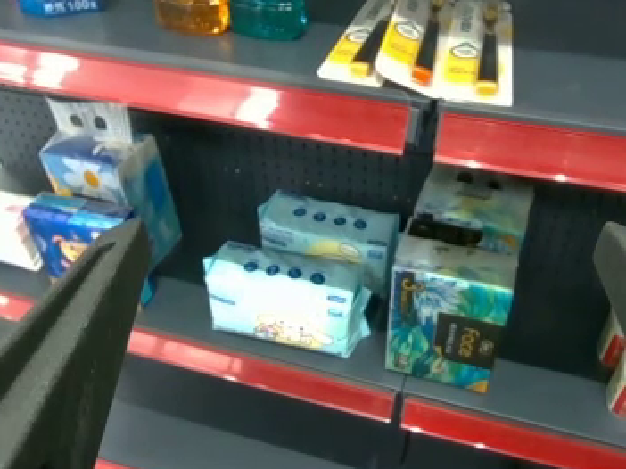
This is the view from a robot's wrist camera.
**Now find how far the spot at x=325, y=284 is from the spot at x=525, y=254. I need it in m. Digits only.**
0.308

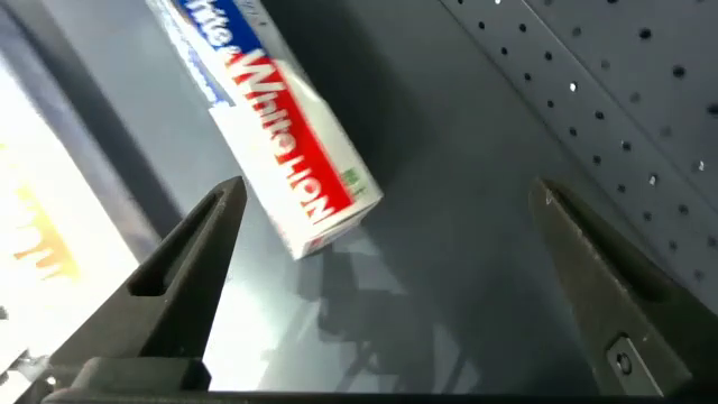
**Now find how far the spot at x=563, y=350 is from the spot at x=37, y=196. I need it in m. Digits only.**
0.298

